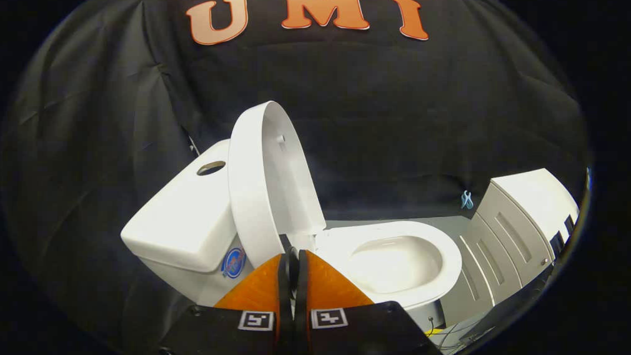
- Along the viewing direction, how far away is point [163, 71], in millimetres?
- About 692 millimetres.
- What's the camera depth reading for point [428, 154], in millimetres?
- About 1046 millimetres.
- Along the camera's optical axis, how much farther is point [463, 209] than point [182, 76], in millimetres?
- About 429 millimetres.
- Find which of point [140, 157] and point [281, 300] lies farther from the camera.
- Point [140, 157].
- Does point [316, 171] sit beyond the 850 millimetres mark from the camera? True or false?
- True.
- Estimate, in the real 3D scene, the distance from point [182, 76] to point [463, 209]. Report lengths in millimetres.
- About 2044 millimetres.
